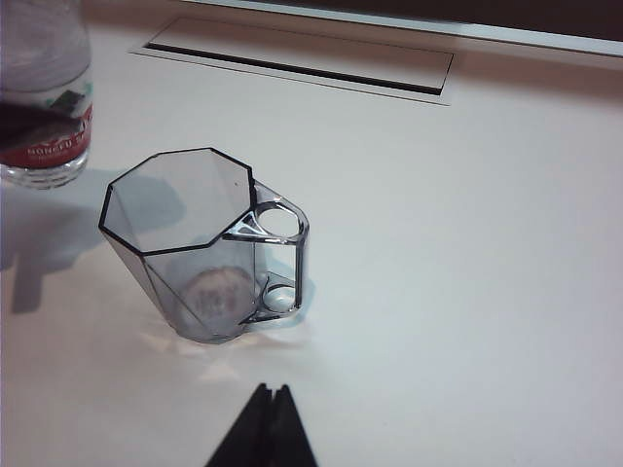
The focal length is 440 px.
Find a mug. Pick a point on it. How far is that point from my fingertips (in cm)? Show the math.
Where the fingertips would meet: pixel (275, 404), depth: about 9.6 cm
Mug: pixel (180, 219), depth: about 27.6 cm
Ahead = object depth - fingertip depth = 27.6 - 9.6 = 18.0 cm
Right of the fingertips: about -7.6 cm
Down from the fingertips: about -4.5 cm
Distance = sqrt(ahead^2 + right^2 + down^2) = sqrt(18.0^2 + (-7.6)^2 + (-4.5)^2) = 20.1 cm
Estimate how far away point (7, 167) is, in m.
0.274
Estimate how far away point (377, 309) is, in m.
0.298
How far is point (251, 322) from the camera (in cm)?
28.1
